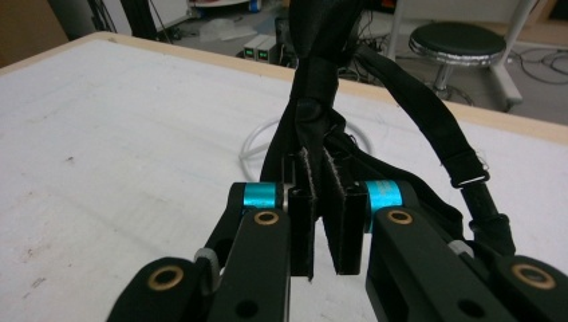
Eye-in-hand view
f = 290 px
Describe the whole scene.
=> A black gripper with shiny blue parts reaches over a white table with a light wooden edge, its jaws closed around a black tie-like item with an adjustable strap. A pale ring-shaped object is partly hidden behind it. Beyond the table are a black-seated stool, cables and other equipment on a grey floor.
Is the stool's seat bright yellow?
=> No, the seat is black.
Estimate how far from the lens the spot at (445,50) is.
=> 1.01 m
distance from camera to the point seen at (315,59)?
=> 0.10 m
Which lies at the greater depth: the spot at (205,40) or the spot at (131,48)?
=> The spot at (205,40)
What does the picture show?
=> A black two-jaw gripper holds a black necktie-like strip of fabric over a white tabletop.
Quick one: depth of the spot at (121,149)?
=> 0.32 m
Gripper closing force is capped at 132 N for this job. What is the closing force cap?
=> The closing force is capped at 132 N.
